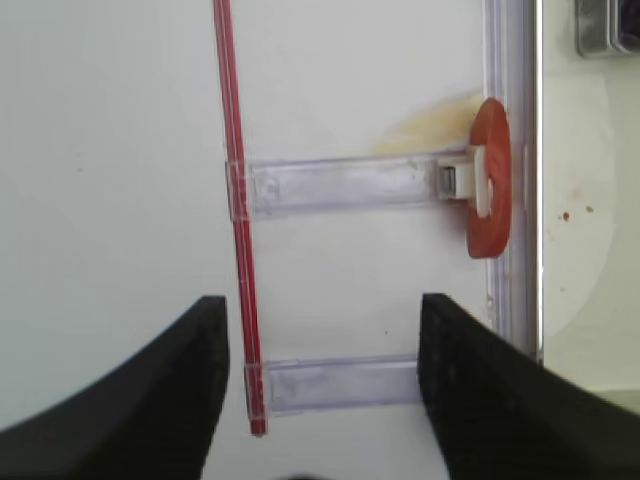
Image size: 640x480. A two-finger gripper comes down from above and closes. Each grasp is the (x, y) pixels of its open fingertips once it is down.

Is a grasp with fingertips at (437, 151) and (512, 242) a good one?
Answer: Yes

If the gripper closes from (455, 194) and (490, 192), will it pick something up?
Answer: No

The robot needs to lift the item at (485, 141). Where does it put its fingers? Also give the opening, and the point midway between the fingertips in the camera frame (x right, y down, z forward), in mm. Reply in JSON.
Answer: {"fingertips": [[427, 182], [518, 176]], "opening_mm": 52, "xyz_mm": [89, -22, 289]}

